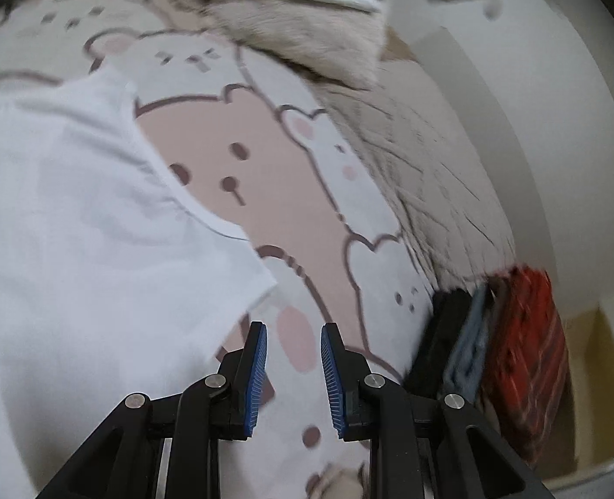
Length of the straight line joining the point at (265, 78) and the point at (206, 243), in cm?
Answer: Just about 33.4cm.
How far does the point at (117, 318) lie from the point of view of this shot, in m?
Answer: Somewhere near 0.140m.
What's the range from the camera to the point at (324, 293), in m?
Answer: 0.294m from the camera.
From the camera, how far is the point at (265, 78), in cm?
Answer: Approximately 38.5cm.
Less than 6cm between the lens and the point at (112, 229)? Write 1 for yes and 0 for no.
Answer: 0
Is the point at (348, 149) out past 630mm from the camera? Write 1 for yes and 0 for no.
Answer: 0
